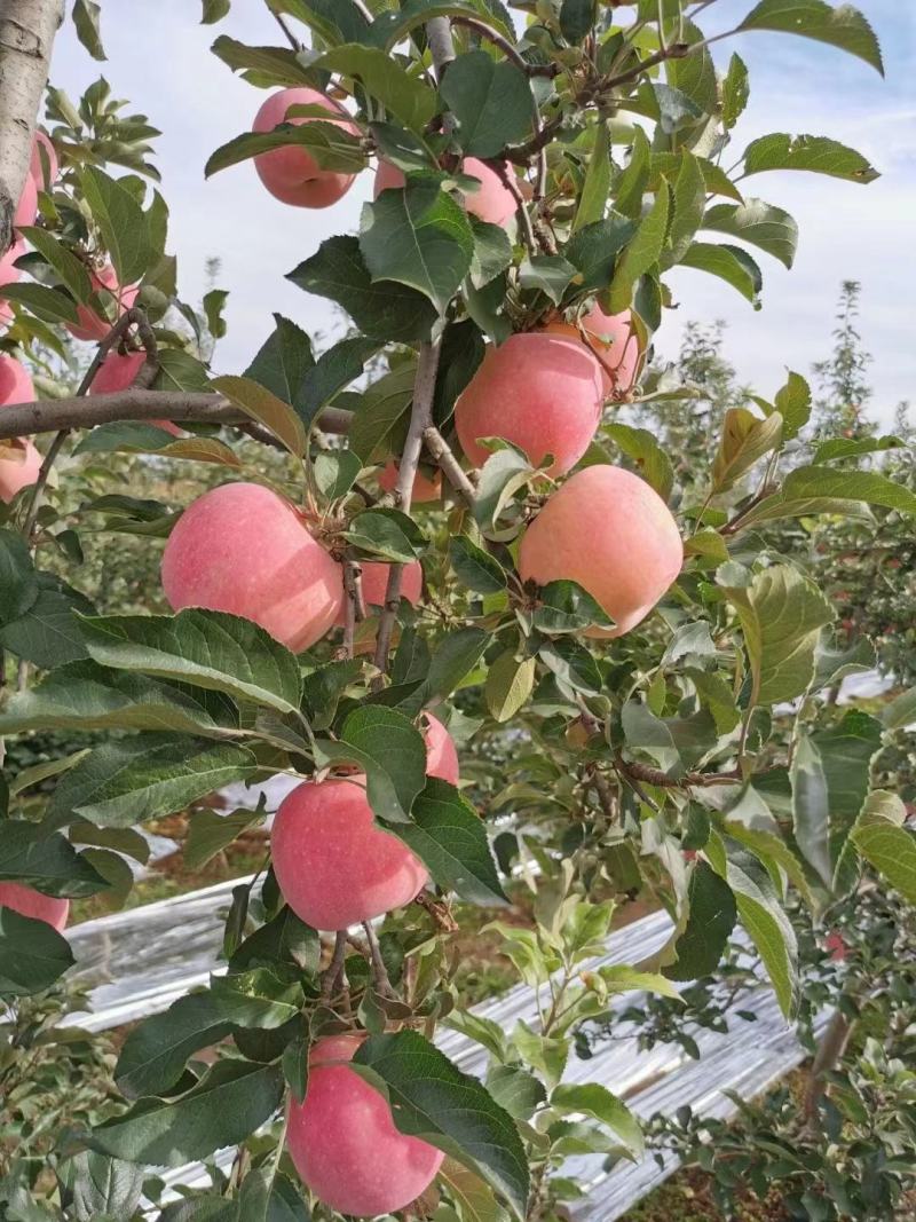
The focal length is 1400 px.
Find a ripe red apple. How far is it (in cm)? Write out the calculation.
Location: (253, 565)
Edge pixels: (178, 522), (339, 613)
Size in the image = √((339 − 178)² + (613 − 522)²) = 185 px
True size ≈ 8.6 cm
Distance from the camera = focal length × true size / size in the image = 1400 × 8.6 / 185 = 65.1 cm
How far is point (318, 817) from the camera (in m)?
0.643
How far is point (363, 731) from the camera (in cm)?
59.6
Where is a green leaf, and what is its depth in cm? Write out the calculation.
Location: (200, 653)
Edge pixels: (80, 625), (298, 677)
Size in the image = √((298 − 80)² + (677 − 625)²) = 224 px
True size ≈ 9.2 cm
Distance from the camera = focal length × true size / size in the image = 1400 × 9.2 / 224 = 57.5 cm
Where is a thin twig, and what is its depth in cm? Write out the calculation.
Location: (407, 495)
Edge pixels: (376, 691), (432, 344)
Size in the image = √((432 − 376)² + (691 − 344)²) = 351 px
True size ≈ 16.9 cm
Distance from the camera = focal length × true size / size in the image = 1400 × 16.9 / 351 = 67.4 cm
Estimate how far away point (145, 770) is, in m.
0.594
